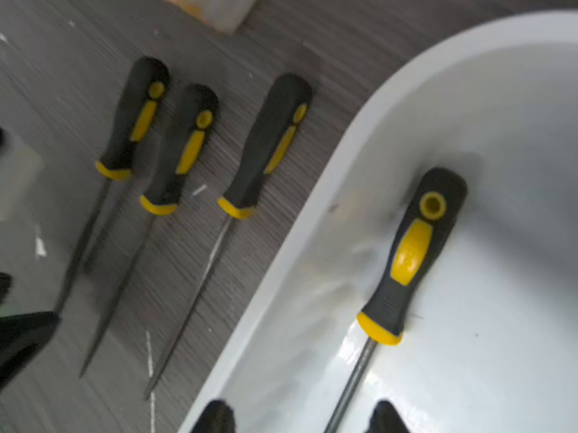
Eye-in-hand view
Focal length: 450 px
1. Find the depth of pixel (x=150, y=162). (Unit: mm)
about 236 mm
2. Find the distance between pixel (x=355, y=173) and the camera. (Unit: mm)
about 112 mm
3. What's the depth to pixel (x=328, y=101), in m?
about 0.182 m
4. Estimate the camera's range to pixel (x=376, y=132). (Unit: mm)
about 105 mm
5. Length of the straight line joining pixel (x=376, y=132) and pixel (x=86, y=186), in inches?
about 8.3 in
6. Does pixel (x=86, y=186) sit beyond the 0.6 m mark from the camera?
no
